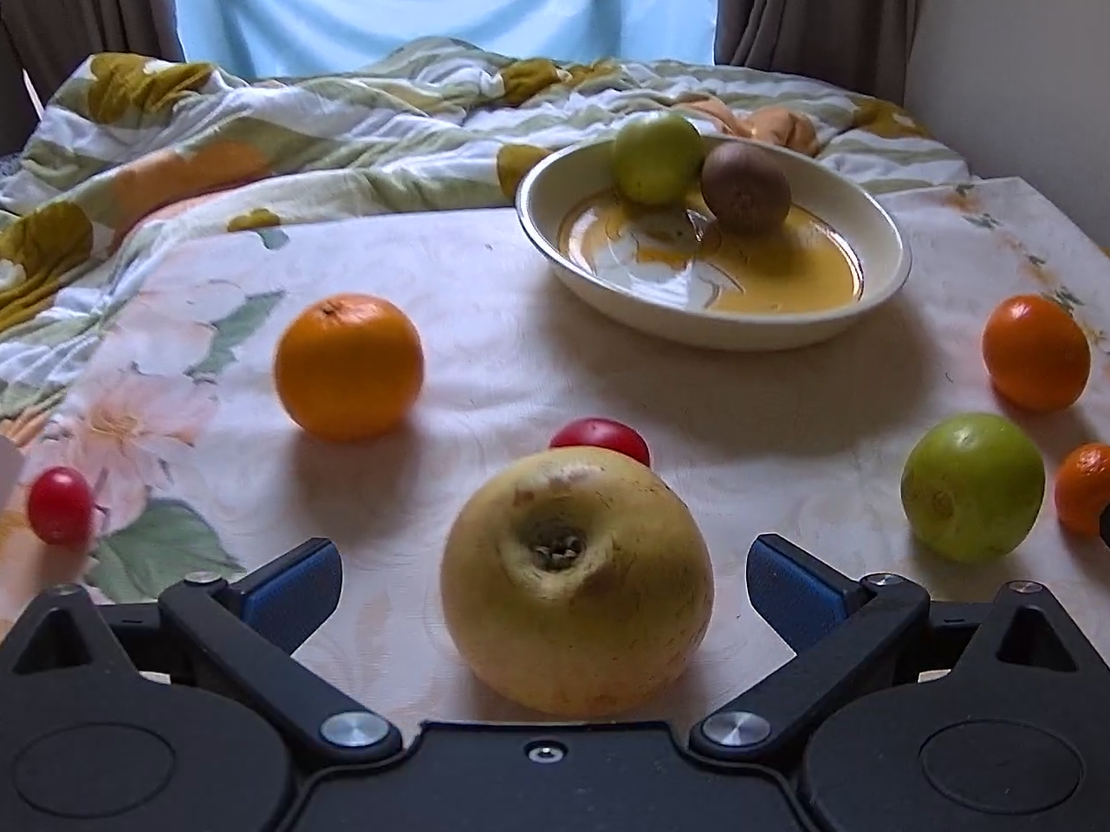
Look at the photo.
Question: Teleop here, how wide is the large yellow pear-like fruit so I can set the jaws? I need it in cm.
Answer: 6.6cm

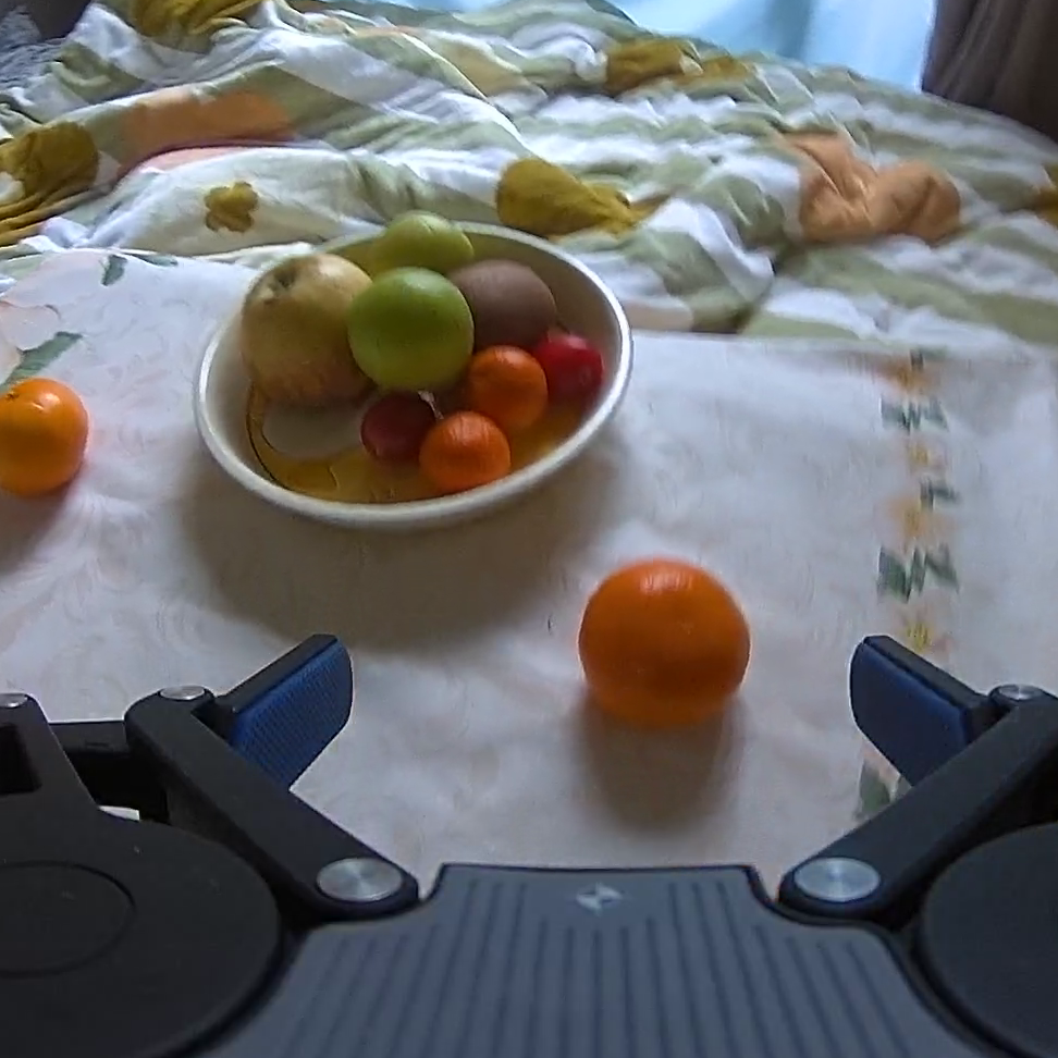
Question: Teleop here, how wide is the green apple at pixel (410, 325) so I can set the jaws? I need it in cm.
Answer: 5.1cm

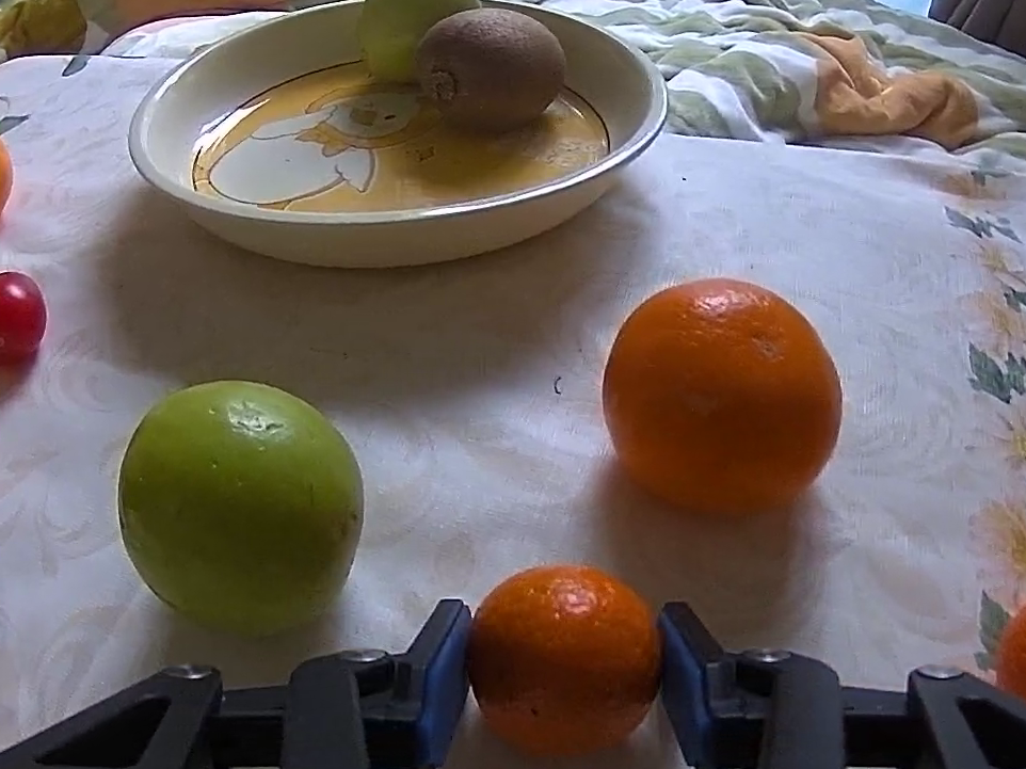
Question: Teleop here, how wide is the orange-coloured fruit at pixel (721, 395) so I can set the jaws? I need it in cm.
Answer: 5.5cm

